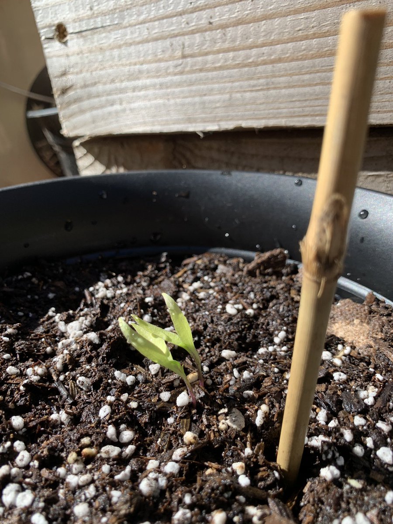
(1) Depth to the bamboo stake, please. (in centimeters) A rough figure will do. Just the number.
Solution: 13
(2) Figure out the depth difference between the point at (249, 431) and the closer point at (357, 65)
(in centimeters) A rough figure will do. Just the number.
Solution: 9
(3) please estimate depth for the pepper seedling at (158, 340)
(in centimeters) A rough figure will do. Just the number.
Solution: 20
